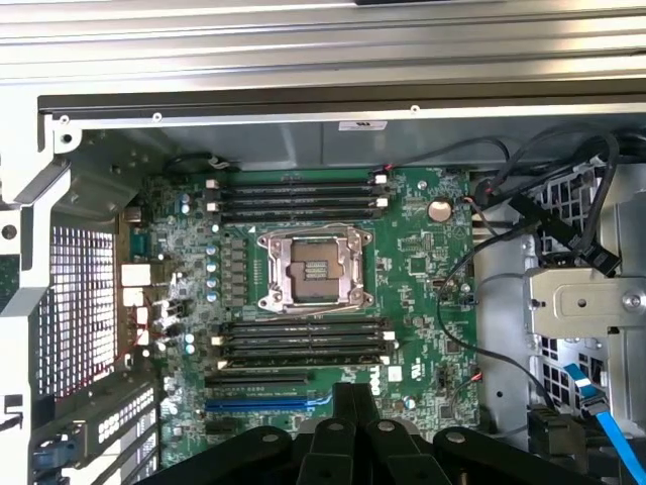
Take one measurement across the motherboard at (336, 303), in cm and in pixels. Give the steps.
True span: about 28.9 cm
Edges: (148, 322), (472, 290)
Span in the image = sqrt((472 - 148)^2 + (322 - 290)^2) = 326 px
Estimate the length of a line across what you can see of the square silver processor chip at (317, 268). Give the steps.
True span: about 8.2 cm
Edges: (269, 270), (362, 268)
Span in the image = sqrt((362 - 269)^2 + (270 - 268)^2) = 93 px
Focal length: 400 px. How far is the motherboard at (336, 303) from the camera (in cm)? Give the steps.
Depth = focal length * true span / span in the image = 400 * 28.9 / 326 = 35.5 cm
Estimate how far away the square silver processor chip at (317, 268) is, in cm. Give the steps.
Depth = focal length * true span / span in the image = 400 * 8.2 / 93 = 35.3 cm
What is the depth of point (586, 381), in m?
0.25
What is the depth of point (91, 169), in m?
0.25
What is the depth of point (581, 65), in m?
0.39
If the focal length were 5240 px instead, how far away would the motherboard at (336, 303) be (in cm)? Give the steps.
Depth = focal length * true span / span in the image = 5240 * 28.9 / 326 = 464.5 cm
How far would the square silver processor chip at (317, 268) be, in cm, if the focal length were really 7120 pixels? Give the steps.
Depth = focal length * true span / span in the image = 7120 * 8.2 / 93 = 627.8 cm
